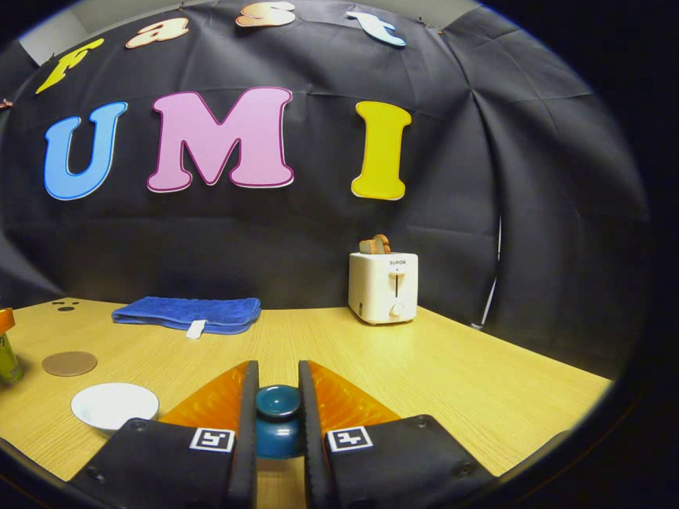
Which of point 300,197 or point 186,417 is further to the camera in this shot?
point 300,197

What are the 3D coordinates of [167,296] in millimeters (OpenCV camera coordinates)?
(-473, 140, 578)

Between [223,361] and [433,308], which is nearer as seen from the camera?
[223,361]

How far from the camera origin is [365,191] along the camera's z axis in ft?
2.142

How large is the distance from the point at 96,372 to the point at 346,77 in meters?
0.906

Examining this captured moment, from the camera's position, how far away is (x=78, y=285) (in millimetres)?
463

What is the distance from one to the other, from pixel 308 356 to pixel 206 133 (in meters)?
0.602

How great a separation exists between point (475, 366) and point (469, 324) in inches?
17.76

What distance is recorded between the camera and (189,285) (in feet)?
1.932

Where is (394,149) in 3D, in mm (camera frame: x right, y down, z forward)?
(163, -315, 617)

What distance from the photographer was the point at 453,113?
0.610 meters

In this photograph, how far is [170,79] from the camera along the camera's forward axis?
0.402 m

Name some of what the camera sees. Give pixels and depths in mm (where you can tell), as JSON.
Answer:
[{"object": "cream-white toaster", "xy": [383, 287], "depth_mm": 525}, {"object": "round brown cork coaster", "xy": [69, 363]}, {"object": "dark blue round-knobbed teacup lid", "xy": [277, 414], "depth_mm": 90}]

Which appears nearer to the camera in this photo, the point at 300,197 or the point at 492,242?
the point at 300,197

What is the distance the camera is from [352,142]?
1.962 ft

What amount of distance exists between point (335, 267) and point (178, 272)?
0.435 m

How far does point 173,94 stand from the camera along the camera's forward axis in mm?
419

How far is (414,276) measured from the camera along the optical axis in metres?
0.531
